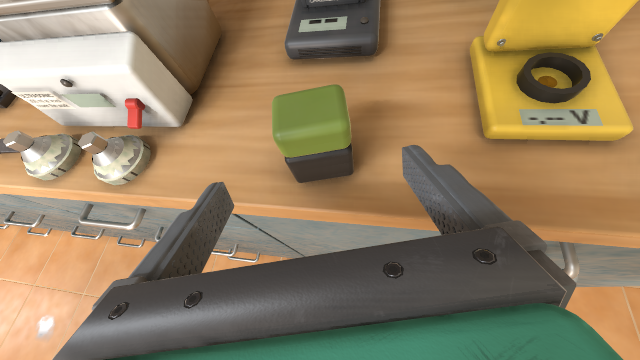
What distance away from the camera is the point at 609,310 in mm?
844

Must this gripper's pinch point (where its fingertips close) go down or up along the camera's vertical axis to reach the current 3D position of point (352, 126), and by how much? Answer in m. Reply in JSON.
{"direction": "up", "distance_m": 0.059}

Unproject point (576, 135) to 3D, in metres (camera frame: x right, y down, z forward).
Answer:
(0.228, -0.040, 0.215)

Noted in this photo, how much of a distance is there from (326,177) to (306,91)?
86 millimetres

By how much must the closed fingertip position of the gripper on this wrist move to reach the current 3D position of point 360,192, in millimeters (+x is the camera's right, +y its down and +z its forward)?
(44, 13, 85)

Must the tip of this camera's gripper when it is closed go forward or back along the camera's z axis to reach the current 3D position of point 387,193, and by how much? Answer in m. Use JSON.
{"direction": "forward", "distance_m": 0.080}

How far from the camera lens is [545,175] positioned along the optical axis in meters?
0.216

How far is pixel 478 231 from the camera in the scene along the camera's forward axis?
0.062 meters

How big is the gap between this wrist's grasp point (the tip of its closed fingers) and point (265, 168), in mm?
127

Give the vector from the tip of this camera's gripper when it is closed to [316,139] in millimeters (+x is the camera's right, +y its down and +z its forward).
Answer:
(2, -29, 28)

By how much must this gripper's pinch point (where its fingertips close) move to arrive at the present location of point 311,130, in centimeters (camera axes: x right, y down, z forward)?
(-0.2, -3.5, 2.2)

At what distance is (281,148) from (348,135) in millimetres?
53

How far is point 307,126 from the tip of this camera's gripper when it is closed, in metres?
0.044

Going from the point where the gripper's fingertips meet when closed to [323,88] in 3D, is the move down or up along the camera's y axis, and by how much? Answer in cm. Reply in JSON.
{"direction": "up", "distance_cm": 7.0}

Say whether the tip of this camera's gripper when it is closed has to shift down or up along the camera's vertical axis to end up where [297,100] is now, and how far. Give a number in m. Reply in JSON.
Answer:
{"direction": "up", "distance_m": 0.060}

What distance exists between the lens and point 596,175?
0.210m

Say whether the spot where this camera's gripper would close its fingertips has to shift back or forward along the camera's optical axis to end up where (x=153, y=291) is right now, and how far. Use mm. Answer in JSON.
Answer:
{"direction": "back", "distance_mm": 86}

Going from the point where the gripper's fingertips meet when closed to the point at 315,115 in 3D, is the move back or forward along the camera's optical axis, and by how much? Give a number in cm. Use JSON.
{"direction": "forward", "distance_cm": 2.5}

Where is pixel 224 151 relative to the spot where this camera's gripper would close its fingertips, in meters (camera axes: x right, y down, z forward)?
(-0.108, -0.032, 0.132)

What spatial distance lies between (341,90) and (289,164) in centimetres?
7.4
